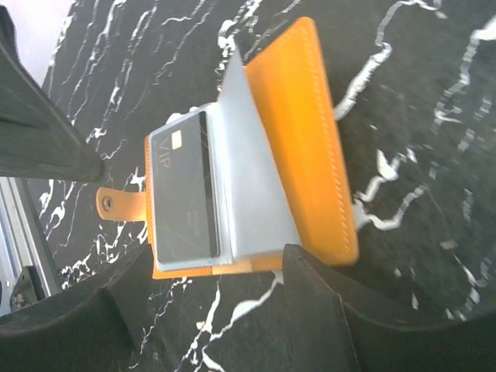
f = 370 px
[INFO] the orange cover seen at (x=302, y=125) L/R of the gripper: Right.
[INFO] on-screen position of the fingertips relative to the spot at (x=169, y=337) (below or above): Above.
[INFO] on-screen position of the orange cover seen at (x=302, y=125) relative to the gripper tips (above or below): Above.
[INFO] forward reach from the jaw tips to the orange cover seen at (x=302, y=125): 5 centimetres.
